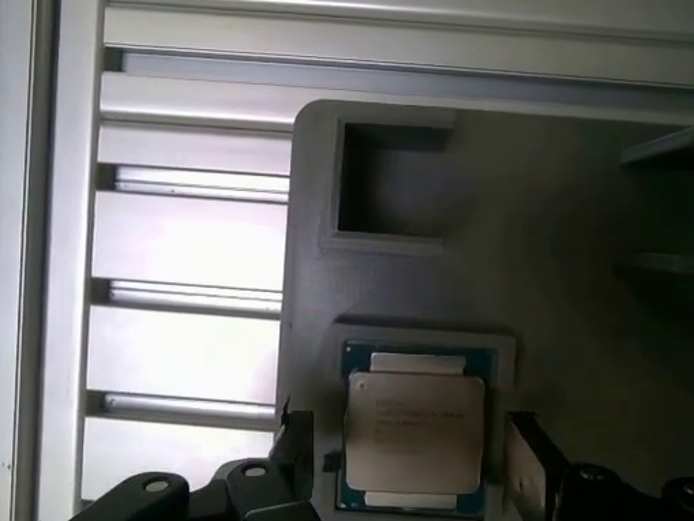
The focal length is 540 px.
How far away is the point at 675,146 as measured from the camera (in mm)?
141

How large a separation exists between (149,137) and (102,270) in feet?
0.16

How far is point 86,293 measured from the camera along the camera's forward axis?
189 millimetres

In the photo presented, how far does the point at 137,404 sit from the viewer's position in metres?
0.19

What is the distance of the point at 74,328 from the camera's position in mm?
189

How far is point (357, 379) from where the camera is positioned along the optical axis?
0.538 feet

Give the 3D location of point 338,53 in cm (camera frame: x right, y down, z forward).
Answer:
(-0.3, -6.9, 18.0)

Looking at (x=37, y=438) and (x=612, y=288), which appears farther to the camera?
(x=37, y=438)

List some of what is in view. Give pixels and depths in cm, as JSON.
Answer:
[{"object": "grey tray", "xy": [573, 272], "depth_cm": 17.2}, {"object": "cpu", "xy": [415, 433], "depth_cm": 16.3}]

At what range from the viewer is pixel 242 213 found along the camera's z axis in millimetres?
184

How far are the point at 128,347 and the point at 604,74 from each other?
18.7 cm

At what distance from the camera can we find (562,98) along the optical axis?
177 mm

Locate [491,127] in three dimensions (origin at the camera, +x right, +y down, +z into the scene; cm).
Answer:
(4.7, -4.3, 17.2)

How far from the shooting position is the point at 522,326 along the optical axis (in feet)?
0.57

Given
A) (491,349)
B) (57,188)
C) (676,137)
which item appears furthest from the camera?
(57,188)

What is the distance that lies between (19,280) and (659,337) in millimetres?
217

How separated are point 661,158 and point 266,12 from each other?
5.28 inches

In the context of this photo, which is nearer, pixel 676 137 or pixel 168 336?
pixel 676 137
